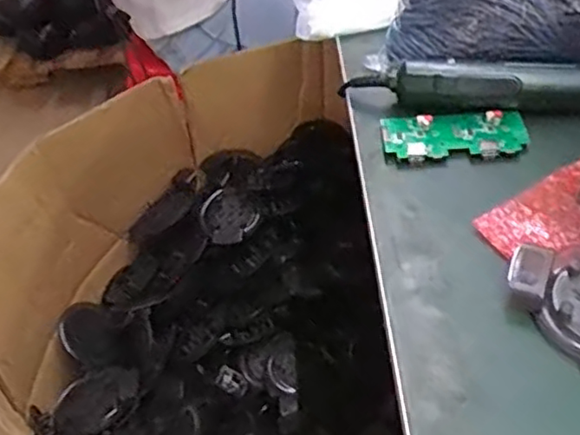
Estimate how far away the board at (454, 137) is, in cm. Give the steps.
Edge pixels: (381, 141), (528, 134)
Actual size ≈ 12.2 cm
Size in the image = sqrt((528 - 381)^2 + (141 - 134)^2) = 147 px
Focal length ≈ 640 px
Distance from the camera = focal length * actual size / size in the image = 640 * 12.2 / 147 = 53.1 cm
